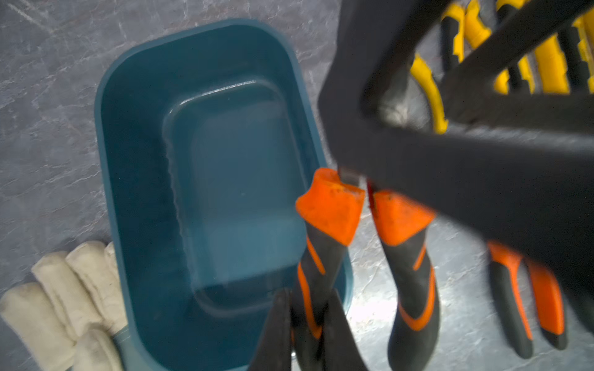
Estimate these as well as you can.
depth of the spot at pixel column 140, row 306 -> 6.1 inches
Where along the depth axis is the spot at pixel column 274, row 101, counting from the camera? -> 8.8 inches
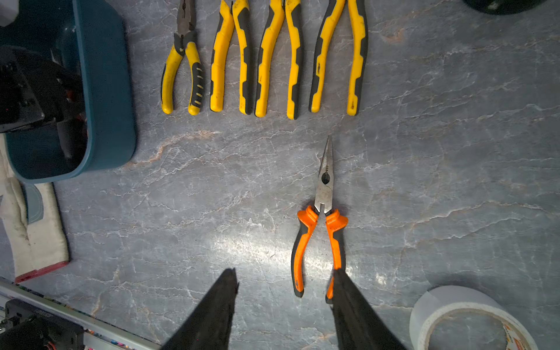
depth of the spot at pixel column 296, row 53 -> 8.3 inches
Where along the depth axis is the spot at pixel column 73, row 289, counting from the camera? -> 13.4 inches
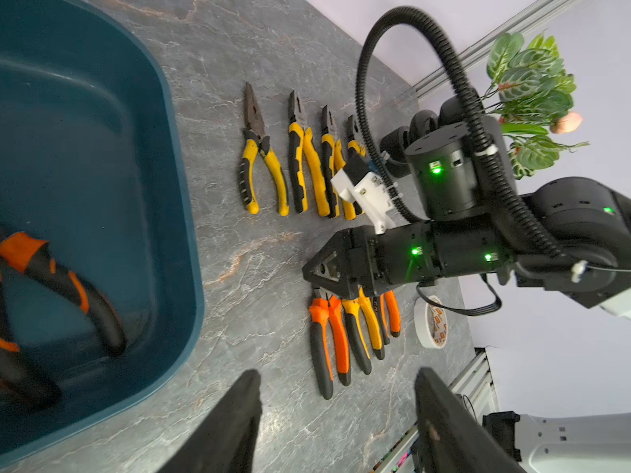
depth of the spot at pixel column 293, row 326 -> 12.5 inches
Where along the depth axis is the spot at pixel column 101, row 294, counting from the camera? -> 7.9 inches
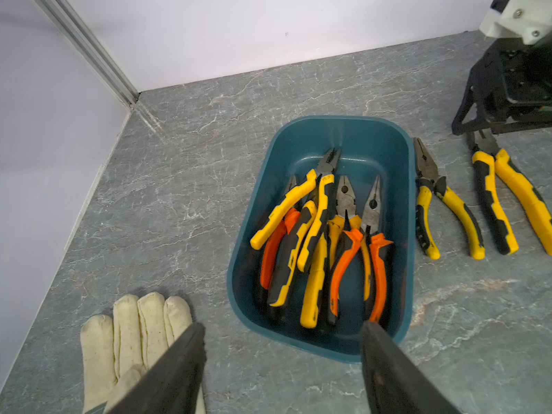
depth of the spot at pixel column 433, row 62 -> 15.3 inches
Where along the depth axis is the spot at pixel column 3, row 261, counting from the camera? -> 13.7 inches
